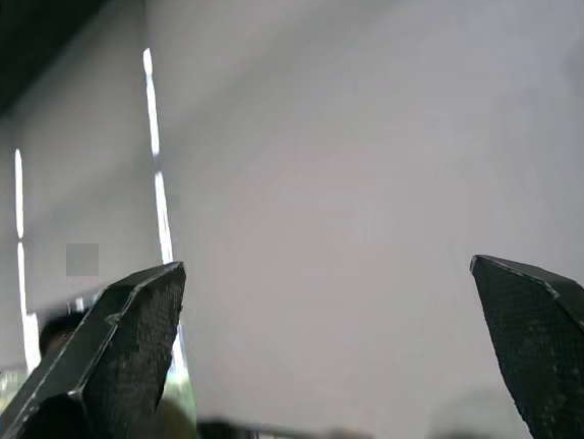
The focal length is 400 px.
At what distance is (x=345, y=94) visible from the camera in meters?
0.851

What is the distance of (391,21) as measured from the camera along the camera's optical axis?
0.817 meters

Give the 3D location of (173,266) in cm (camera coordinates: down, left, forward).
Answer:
(1.2, 2.9, 9.8)

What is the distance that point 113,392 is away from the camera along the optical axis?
0.064 m

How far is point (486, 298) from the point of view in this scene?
0.100 metres

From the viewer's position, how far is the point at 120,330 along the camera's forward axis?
6.8cm

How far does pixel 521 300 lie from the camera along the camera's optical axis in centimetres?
8.1

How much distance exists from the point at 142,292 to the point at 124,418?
0.022 metres

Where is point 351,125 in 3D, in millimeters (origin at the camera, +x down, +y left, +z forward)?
(-196, -124, 840)

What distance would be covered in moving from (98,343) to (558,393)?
3.16 inches

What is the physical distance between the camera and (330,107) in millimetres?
865

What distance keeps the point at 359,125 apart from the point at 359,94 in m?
0.067

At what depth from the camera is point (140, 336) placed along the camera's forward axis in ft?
0.246

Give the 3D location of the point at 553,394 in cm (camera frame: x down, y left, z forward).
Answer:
(3.2, -4.8, 7.1)

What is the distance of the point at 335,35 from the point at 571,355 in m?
0.909

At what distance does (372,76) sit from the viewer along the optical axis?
826 mm
